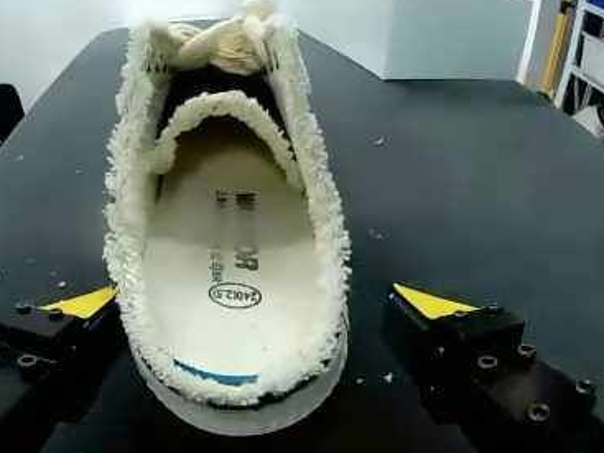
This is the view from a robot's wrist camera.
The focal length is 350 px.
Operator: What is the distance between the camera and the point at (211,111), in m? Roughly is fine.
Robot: 0.12 m
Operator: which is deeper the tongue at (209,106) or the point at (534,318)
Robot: the point at (534,318)
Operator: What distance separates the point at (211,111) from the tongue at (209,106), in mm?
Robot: 2 mm
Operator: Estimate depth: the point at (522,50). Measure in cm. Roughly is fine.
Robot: 42 cm
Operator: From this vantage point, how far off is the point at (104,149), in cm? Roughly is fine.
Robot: 22 cm
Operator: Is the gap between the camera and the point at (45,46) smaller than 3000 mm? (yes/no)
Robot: yes
